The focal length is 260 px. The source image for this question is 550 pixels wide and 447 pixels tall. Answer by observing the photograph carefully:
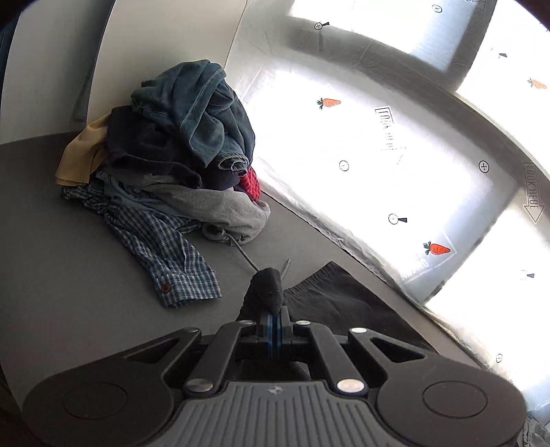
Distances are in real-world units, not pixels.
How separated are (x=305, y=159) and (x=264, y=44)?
39.8 centimetres

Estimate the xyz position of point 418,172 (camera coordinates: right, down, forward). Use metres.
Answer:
(0.355, -0.191, 0.539)

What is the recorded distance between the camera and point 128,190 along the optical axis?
40.6 cm

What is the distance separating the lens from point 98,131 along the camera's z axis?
0.374 meters

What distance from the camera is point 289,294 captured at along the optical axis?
475 millimetres

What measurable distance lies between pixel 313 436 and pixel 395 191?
0.654 m

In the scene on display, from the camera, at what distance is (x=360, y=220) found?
67.9cm

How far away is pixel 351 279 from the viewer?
0.564 meters

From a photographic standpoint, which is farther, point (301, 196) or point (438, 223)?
point (301, 196)

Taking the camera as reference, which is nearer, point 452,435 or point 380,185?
point 452,435

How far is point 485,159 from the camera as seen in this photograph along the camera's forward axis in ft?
1.385

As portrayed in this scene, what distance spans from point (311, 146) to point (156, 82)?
44.9 centimetres

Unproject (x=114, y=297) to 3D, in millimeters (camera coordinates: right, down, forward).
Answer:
(-235, 69, 317)

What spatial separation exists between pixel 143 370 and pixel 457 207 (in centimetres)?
67.6

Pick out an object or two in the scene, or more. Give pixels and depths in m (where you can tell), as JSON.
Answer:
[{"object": "plaid shirt", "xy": [162, 251], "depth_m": 0.400}, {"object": "black garment", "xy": [344, 302], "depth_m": 0.503}, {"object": "grey mat", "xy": [52, 240]}]

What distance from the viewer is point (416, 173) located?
0.542 m

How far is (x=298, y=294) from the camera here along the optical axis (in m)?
0.485

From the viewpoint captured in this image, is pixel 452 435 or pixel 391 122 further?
pixel 391 122
